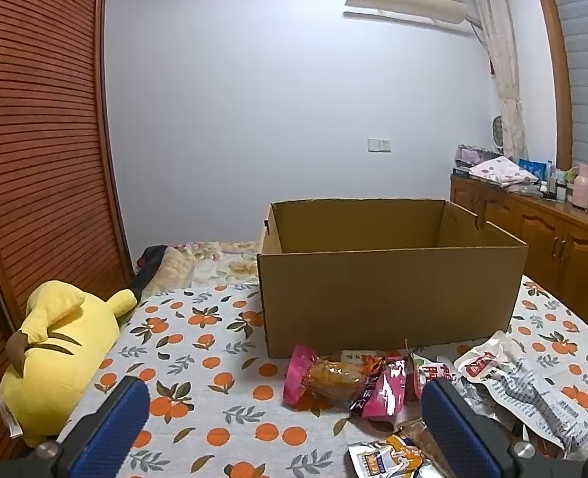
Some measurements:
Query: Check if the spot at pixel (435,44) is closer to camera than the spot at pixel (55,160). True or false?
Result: false
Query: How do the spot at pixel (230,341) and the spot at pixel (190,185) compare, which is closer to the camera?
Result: That's the spot at pixel (230,341).
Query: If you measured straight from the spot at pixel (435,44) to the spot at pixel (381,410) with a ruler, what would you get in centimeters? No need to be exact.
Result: It's about 256 centimeters.
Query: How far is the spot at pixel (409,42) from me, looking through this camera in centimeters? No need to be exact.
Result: I'd say 195 centimeters.
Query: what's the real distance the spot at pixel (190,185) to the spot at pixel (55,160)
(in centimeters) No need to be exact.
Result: Straight line: 137 centimeters.
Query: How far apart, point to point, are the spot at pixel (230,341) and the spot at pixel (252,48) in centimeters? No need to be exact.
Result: approx 209 centimeters
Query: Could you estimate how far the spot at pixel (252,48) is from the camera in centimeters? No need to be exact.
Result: It's roughly 191 centimeters from the lens.
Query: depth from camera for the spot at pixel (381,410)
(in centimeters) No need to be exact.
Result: It's 24 centimeters away.
